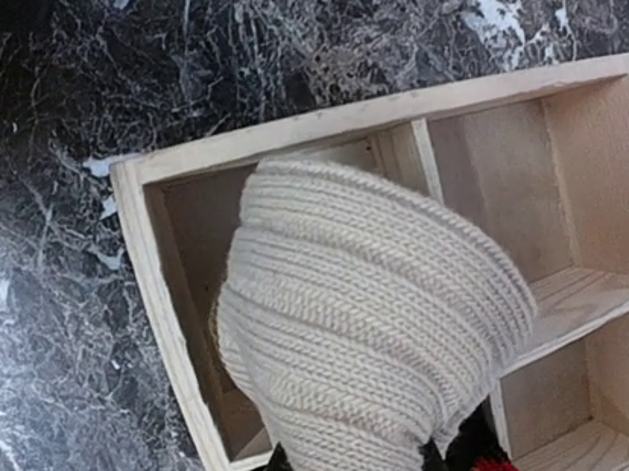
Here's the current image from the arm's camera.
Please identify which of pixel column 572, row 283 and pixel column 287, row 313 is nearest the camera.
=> pixel column 287, row 313
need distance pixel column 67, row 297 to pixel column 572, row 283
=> 17.9 cm
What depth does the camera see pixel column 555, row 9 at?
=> 19.0 cm
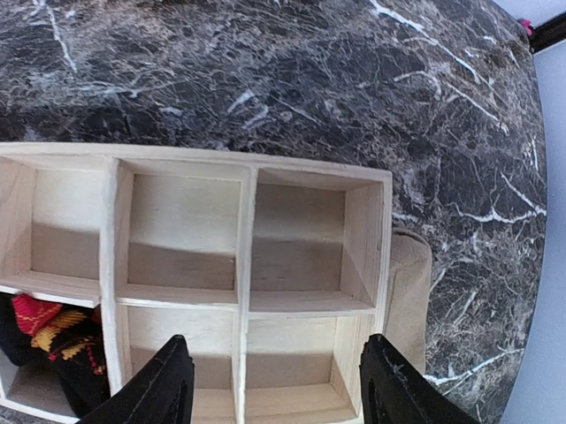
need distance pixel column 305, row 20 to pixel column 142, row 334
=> 26.8 cm
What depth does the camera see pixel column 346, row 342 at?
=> 18.8 cm
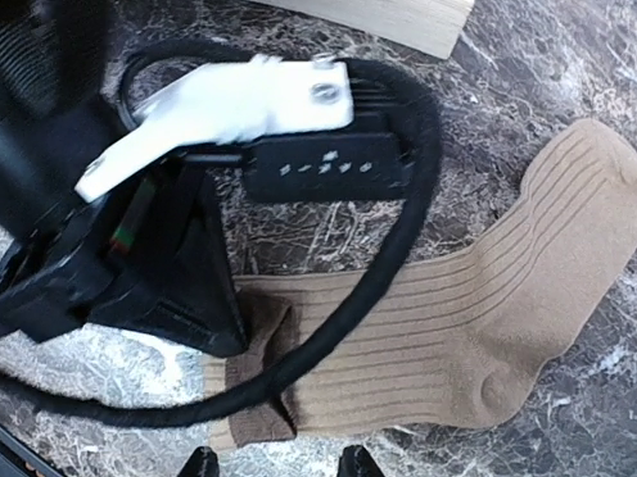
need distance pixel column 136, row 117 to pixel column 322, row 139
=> 5.9 cm
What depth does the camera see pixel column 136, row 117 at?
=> 12.1 cm
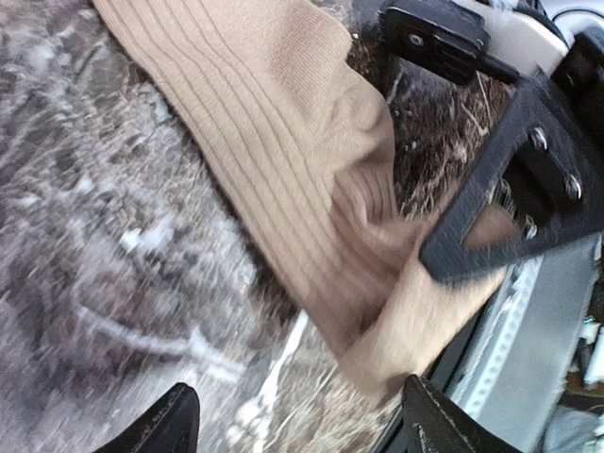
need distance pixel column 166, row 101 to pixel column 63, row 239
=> 6.0 cm
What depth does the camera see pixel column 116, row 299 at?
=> 10.0 cm
